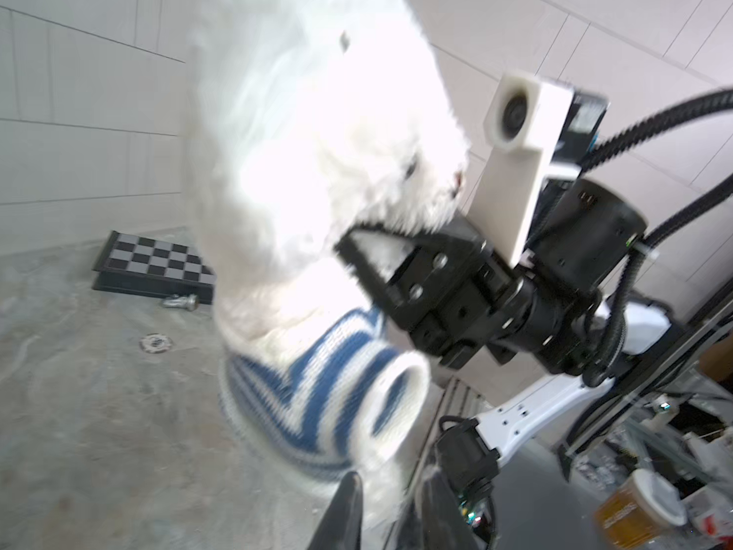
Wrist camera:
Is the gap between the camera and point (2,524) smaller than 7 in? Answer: no
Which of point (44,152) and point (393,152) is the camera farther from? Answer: point (44,152)
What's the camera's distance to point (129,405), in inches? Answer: 18.2
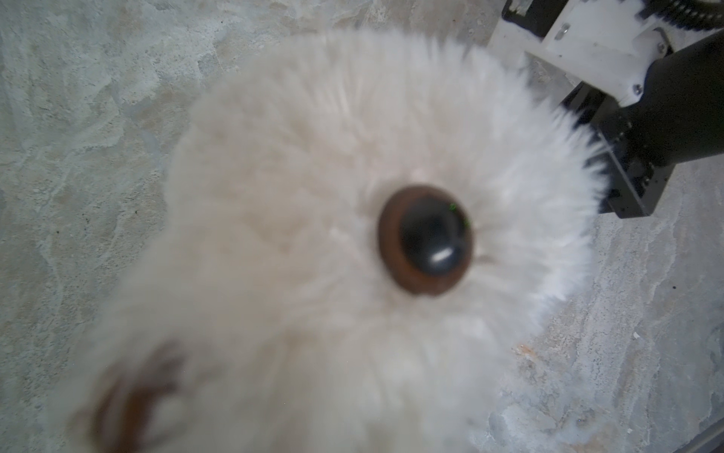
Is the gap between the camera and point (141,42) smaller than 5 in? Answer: no
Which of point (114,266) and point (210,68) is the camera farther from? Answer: point (210,68)
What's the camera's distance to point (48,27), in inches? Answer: 8.3
